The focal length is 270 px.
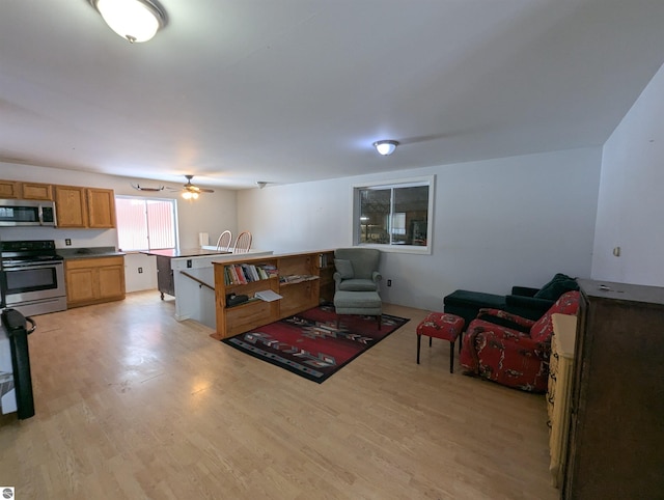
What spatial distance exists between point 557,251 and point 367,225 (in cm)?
299

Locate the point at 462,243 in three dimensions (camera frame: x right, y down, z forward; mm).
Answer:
(2072, -107, 4301)

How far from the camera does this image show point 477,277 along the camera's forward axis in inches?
165

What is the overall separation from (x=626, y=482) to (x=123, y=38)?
3188 mm

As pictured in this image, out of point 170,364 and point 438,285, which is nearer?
point 170,364

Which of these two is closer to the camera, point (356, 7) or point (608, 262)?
point (356, 7)

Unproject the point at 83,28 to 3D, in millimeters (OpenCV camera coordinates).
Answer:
(-1261, -1124, 1371)

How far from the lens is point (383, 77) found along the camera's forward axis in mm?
1847

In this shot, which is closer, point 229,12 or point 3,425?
point 229,12

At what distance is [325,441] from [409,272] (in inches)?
135

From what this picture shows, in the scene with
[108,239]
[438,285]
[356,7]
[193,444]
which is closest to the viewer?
[356,7]

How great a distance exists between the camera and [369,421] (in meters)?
2.05

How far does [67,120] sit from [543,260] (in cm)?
571

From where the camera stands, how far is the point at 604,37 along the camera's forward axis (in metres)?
1.45

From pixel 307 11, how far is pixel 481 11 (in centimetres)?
82

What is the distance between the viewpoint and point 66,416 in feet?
6.79

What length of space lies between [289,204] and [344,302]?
140 inches

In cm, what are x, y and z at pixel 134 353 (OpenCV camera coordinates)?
(-226, 118, 309)

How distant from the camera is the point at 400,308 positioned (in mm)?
4809

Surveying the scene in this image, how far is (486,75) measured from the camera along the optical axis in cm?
181

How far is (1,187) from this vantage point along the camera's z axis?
13.8 ft

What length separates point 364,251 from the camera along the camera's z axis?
16.0ft

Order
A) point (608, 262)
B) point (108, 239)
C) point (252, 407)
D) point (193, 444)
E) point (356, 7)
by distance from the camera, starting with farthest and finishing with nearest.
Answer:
point (108, 239), point (608, 262), point (252, 407), point (193, 444), point (356, 7)
